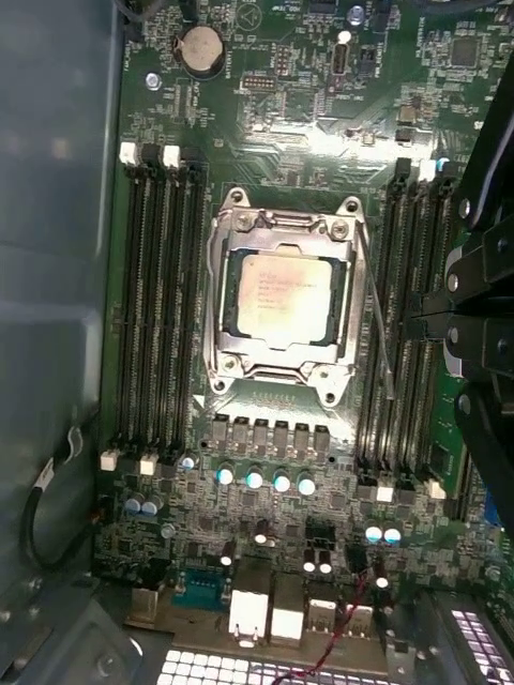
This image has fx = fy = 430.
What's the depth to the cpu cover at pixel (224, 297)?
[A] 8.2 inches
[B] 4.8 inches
[A] 8.2 inches
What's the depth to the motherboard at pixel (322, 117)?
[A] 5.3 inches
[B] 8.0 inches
[B] 8.0 inches
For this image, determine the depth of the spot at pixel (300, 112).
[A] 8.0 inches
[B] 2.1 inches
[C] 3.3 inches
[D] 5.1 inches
[A] 8.0 inches
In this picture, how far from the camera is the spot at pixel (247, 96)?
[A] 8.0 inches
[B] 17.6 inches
[A] 8.0 inches
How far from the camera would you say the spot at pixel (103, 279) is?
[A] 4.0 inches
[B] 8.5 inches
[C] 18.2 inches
[B] 8.5 inches
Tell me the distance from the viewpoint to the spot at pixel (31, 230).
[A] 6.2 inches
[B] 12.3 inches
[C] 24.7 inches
[A] 6.2 inches
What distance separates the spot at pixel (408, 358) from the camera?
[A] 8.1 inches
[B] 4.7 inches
[A] 8.1 inches
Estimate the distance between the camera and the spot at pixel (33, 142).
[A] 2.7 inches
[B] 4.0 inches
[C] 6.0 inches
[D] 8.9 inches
[C] 6.0 inches
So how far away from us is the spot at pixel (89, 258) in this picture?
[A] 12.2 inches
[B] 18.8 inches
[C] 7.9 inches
[C] 7.9 inches
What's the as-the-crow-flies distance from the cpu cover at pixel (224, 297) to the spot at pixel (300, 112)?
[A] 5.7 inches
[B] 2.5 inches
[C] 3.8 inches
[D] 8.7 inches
[C] 3.8 inches
